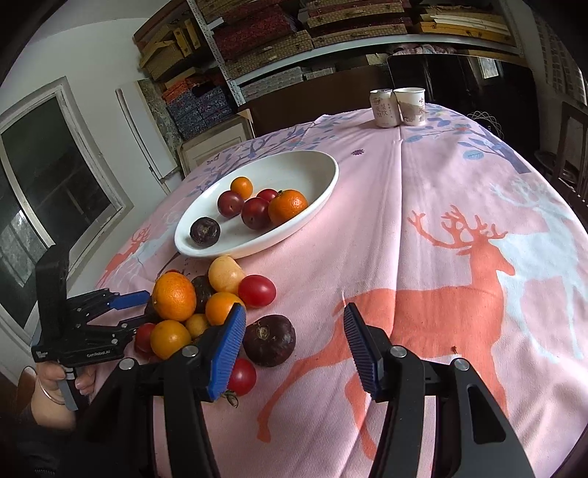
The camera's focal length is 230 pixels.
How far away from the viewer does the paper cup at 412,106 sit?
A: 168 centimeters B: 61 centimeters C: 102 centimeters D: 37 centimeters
D
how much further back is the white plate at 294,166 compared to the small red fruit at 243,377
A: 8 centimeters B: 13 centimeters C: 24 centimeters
C
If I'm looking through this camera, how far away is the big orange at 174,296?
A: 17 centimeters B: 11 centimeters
A
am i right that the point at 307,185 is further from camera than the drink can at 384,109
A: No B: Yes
A
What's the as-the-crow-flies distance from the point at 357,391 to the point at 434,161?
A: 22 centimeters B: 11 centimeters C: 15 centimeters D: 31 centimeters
D
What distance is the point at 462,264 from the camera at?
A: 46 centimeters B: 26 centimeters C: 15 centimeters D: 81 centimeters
C
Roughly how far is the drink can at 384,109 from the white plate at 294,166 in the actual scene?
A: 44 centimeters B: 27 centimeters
B
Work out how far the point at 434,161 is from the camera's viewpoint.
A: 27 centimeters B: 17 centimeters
A
